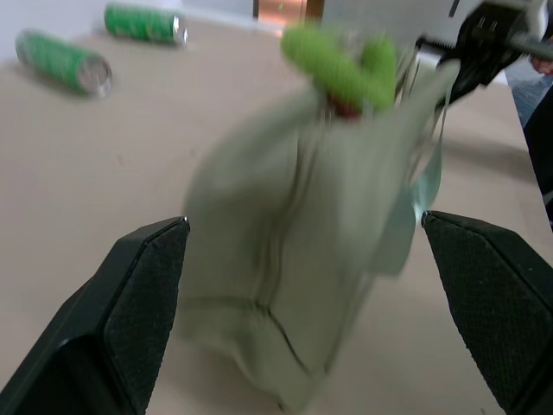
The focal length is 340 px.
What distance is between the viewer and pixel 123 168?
0.35 meters

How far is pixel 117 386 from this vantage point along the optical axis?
0.06m

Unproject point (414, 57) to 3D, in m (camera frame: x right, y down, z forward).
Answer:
(0.093, -0.104, 0.234)

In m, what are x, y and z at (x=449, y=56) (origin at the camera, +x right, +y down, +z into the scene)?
(0.152, -0.137, 0.304)

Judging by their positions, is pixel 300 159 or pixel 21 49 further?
pixel 21 49

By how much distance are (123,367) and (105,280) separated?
0.054 feet

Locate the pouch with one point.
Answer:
(294, 259)

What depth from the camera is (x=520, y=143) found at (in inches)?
18.45

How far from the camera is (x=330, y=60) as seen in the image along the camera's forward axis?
166mm

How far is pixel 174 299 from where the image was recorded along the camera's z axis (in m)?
0.09

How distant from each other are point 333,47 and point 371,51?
0.112 ft

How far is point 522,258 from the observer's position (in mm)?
68

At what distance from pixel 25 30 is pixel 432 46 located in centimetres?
59.8

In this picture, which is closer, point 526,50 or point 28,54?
point 526,50

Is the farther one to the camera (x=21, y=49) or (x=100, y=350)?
(x=21, y=49)

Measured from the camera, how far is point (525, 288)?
0.204 feet

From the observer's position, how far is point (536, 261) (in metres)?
0.07

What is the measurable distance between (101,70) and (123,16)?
0.21 metres
